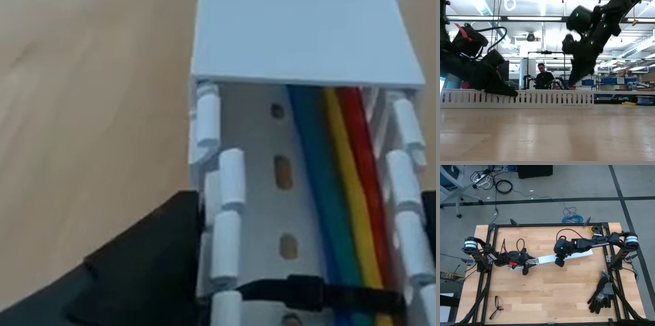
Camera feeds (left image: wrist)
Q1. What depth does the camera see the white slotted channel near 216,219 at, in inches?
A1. It's roughly 3.8 inches from the lens.

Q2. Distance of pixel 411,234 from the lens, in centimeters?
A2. It's about 9.5 centimeters away.

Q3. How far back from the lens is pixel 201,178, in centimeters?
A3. That's 10.6 centimeters.

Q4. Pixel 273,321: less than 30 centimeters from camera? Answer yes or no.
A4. yes

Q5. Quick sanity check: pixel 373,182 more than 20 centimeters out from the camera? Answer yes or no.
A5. no

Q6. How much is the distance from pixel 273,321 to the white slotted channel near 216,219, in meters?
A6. I'd say 0.039 meters.

